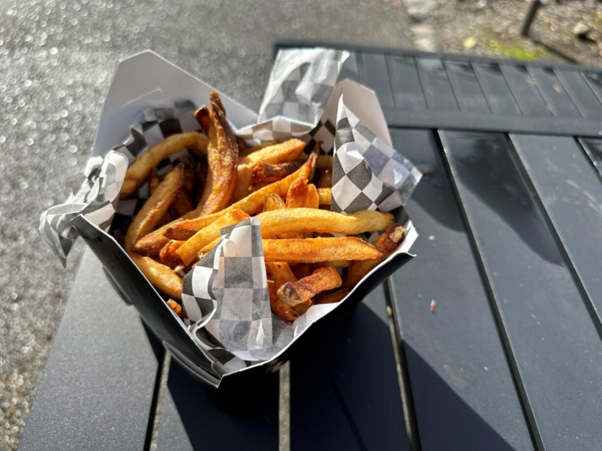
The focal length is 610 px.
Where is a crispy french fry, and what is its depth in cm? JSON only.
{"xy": [203, 222], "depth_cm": 28.3}
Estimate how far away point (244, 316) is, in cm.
26.4
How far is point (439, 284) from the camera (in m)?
0.35
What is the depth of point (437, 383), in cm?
31.4
